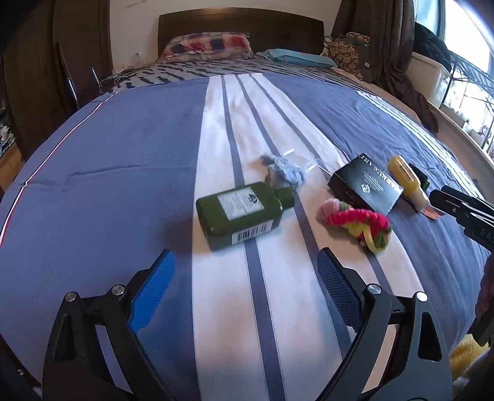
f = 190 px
Test: the green bottle width greater than 4 in? no
